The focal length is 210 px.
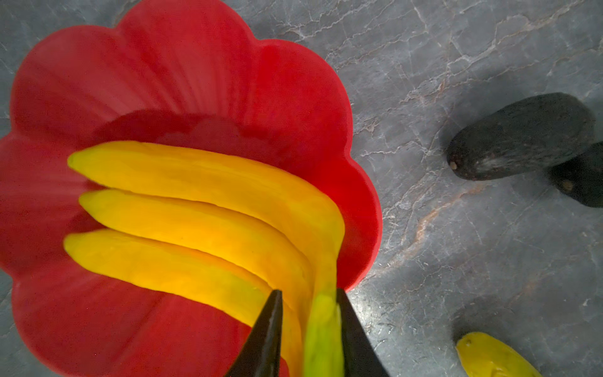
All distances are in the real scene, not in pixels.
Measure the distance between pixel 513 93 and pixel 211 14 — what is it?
0.811 feet

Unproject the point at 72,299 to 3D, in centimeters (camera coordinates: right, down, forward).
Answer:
(-16.6, 7.9, 15.1)

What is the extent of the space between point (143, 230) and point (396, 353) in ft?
0.76

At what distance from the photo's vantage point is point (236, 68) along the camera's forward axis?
5.79 inches

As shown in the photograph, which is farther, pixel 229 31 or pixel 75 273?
pixel 75 273

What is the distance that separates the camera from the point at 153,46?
0.453 feet

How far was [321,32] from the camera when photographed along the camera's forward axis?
17.9 centimetres

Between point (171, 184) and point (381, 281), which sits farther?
point (381, 281)

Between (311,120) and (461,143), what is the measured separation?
0.379ft

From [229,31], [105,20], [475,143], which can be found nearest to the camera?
[229,31]

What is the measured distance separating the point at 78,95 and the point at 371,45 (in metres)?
0.22

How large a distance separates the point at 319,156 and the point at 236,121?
0.08m

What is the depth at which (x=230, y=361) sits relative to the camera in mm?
62

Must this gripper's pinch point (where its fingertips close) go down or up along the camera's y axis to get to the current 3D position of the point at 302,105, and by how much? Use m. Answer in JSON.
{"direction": "up", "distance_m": 0.101}

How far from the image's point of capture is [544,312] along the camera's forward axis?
0.639 ft

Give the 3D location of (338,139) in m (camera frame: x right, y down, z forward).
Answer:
(0.022, -0.026, 0.138)

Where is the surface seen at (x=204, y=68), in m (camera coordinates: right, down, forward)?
(-0.071, -0.075, 0.149)

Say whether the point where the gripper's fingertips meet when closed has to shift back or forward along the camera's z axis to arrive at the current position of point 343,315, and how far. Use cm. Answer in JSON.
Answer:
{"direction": "back", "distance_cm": 2.0}

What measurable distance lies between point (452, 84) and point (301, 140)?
0.14m

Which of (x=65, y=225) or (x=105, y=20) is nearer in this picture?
(x=65, y=225)

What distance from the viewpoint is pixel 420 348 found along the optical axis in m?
0.20

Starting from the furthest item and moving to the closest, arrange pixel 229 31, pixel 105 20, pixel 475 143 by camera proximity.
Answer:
pixel 105 20
pixel 475 143
pixel 229 31

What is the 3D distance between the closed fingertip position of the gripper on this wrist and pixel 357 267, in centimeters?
5.9

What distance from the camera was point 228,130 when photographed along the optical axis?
178mm

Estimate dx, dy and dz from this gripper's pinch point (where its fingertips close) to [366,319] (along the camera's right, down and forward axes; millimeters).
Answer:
(57, 67, 99)

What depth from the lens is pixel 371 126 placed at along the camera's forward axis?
0.18 meters

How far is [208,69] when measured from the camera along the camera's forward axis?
150mm
